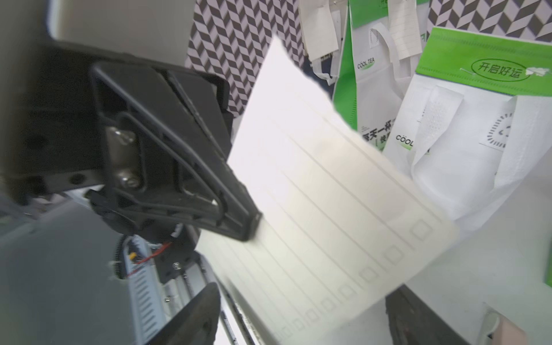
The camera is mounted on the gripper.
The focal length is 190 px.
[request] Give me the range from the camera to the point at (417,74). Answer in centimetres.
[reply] about 18.2 cm
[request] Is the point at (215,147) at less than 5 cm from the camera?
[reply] no
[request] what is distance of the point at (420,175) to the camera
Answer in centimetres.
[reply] about 19.9 cm
